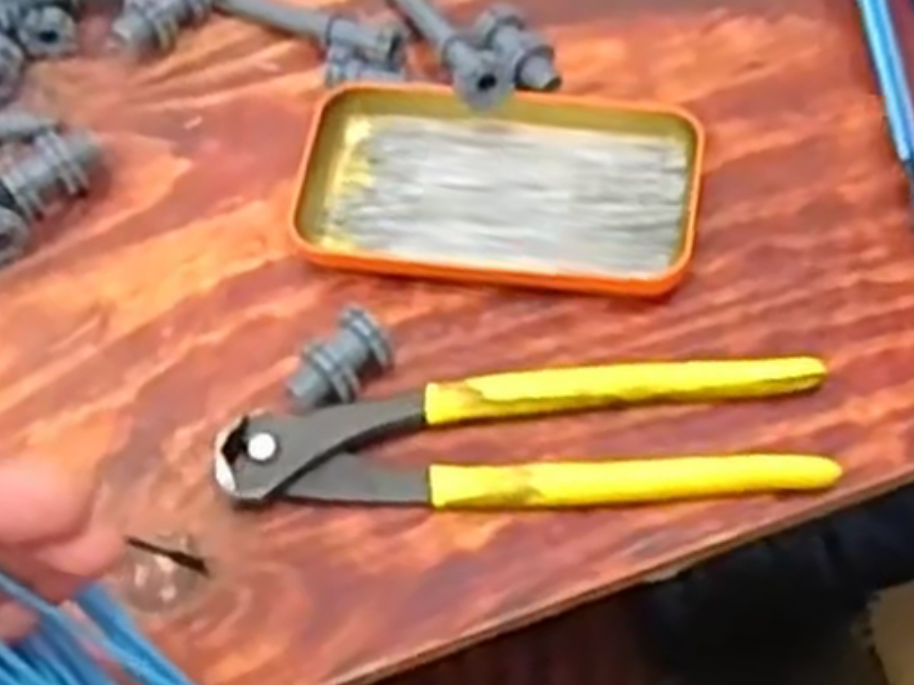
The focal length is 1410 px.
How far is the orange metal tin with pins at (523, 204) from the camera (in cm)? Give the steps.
Edges: (300, 169), (699, 207)
True size across the line of sight ≈ 14.6 cm
Size in the image = √((699 − 300)² + (207 − 169)²) = 401 px
Depth = focal length × true size / size in the image = 1410 × 14.6 / 401 = 51.3 cm
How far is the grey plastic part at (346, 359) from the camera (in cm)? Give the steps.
Edges: (292, 406), (382, 326)
True size across the line of sight ≈ 4.1 cm
Size in the image = √((382 − 292)² + (406 − 326)²) = 120 px
Depth = focal length × true size / size in the image = 1410 × 4.1 / 120 = 48.2 cm
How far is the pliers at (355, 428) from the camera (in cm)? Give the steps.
Edges: (221, 436), (811, 393)
True size across the line of sight ≈ 19.8 cm
Size in the image = √((811 − 221)² + (436 − 393)²) = 592 px
Depth = focal length × true size / size in the image = 1410 × 19.8 / 592 = 47.2 cm
